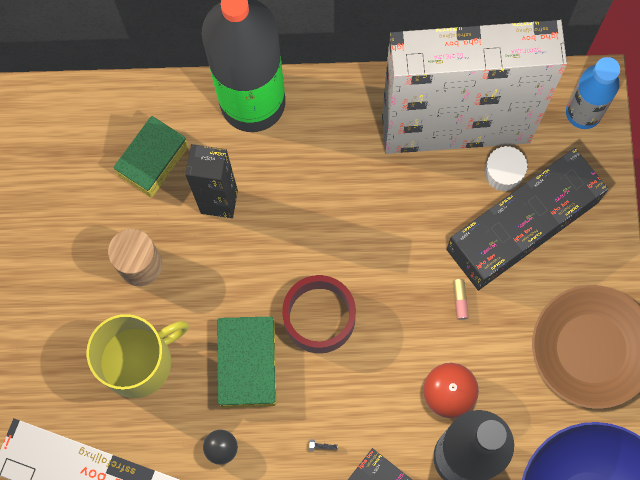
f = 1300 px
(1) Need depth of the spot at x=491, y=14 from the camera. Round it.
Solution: about 6 feet
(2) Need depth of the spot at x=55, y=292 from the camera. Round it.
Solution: about 5 feet
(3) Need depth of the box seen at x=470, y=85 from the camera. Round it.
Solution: about 5 feet
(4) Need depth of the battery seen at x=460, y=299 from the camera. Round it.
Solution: about 5 feet
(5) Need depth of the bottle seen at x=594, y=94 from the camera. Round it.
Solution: about 5 feet
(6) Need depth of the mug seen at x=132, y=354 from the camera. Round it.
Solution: about 5 feet
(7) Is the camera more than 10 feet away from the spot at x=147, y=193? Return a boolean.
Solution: false
